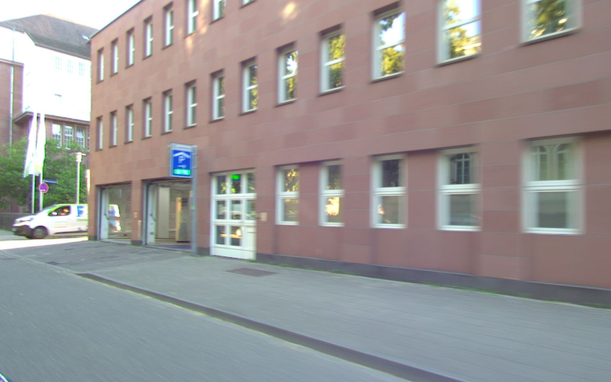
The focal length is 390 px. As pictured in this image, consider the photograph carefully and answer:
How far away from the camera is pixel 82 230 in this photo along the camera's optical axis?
22.8m

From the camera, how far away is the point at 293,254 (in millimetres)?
9772

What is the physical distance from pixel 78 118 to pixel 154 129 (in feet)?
93.4

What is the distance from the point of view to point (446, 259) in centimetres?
709

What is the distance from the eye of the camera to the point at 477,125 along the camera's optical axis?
6.71 meters

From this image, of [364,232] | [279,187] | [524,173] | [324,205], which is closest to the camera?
[524,173]

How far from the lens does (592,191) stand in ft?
18.5

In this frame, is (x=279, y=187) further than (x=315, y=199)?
Yes

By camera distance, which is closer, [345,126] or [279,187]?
[345,126]

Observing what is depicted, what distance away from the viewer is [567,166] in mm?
6250

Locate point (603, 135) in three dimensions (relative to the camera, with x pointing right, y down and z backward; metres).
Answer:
(4.37, -0.79, -5.55)

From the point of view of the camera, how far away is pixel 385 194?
818 cm

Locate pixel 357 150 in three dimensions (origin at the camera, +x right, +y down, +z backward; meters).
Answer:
(1.13, -0.86, -8.43)

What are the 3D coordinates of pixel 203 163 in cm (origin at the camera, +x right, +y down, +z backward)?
(-312, -83, -1240)

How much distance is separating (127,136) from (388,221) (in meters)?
12.6

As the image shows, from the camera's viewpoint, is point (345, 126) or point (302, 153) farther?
point (302, 153)

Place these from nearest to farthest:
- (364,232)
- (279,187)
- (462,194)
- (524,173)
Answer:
1. (524,173)
2. (462,194)
3. (364,232)
4. (279,187)

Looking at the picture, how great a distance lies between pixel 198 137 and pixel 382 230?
7.05 metres

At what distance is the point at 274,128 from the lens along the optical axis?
10309 mm

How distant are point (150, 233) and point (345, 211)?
9548 mm

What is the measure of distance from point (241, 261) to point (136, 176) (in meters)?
7.05

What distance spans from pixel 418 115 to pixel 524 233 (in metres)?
2.84

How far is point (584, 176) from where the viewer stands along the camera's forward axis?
18.7 ft
